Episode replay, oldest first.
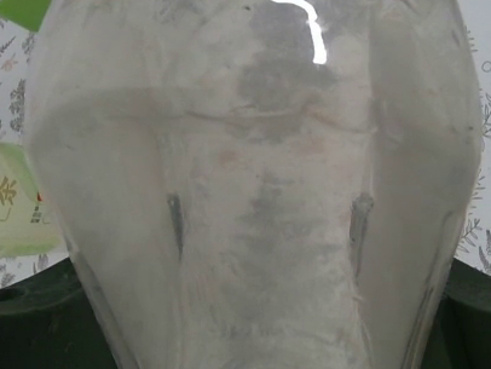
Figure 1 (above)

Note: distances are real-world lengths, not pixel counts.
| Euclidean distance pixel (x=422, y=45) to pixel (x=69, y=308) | 10.8 in. |
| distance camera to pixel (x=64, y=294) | 3.0 in. |
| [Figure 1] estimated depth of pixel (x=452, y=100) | 11.5 in. |
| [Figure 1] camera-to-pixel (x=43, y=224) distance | 10.4 in. |
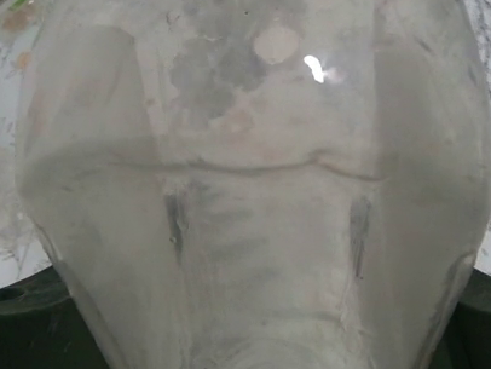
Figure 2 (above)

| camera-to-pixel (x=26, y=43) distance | 14.1 in. |
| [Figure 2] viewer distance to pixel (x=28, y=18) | 13.9 in. |
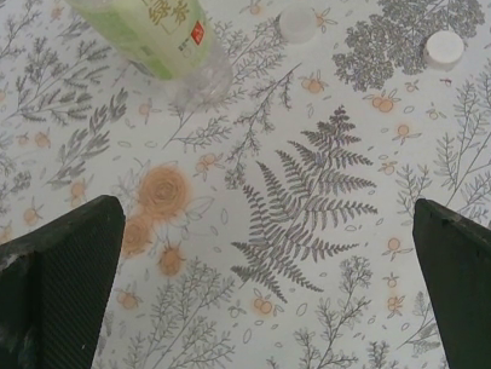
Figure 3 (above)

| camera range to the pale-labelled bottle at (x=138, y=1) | 9.9 in. |
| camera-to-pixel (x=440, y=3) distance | 15.0 in. |
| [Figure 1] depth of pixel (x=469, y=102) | 11.4 in. |
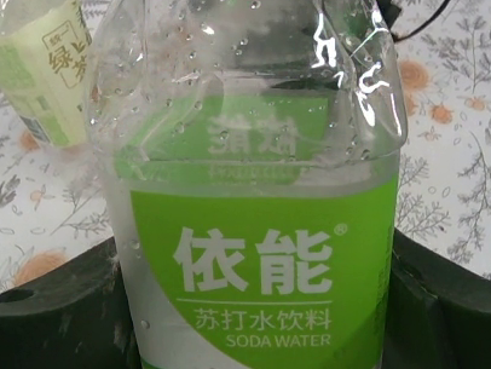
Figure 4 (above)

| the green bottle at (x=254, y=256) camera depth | 3.0 in. |
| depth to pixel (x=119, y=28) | 3.1 in. |
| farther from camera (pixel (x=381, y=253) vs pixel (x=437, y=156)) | Pixel (x=437, y=156). |
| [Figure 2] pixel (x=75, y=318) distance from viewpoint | 2.9 in. |
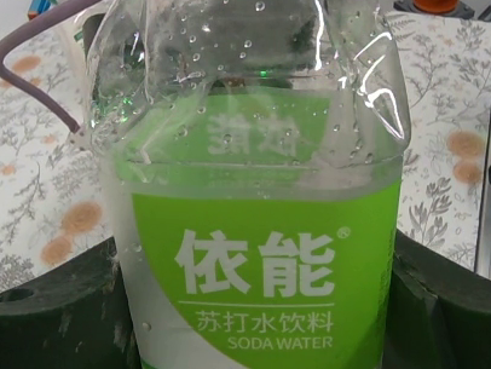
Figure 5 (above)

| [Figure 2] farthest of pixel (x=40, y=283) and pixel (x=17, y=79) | Pixel (x=17, y=79). |
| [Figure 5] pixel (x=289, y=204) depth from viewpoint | 2.9 in. |
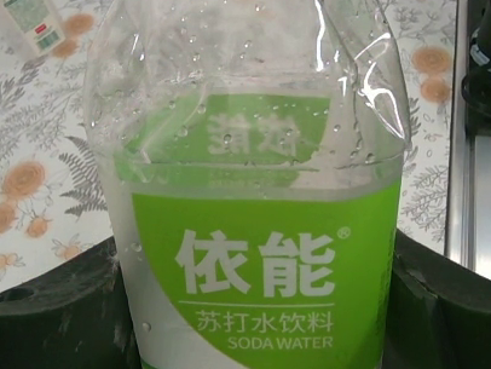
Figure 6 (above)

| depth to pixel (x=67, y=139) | 18.2 in. |
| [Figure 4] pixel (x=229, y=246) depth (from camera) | 3.0 in. |
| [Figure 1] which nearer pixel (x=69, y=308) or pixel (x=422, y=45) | Pixel (x=69, y=308). |
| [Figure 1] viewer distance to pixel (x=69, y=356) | 2.8 in. |
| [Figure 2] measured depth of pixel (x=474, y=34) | 10.7 in. |
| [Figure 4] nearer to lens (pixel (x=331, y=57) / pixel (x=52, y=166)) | Pixel (x=331, y=57). |
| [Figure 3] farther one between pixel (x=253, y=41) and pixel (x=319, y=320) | Pixel (x=253, y=41). |
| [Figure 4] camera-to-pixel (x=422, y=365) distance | 2.9 in. |
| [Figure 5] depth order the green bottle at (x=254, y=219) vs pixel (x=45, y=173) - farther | Pixel (x=45, y=173). |
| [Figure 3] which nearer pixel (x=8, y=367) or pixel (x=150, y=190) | Pixel (x=8, y=367). |
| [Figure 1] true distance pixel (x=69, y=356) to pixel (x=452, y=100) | 11.1 in. |
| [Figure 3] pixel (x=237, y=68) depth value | 16.0 in. |
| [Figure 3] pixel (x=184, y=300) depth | 14.8 in. |
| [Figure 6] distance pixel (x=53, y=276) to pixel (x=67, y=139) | 16.0 in. |
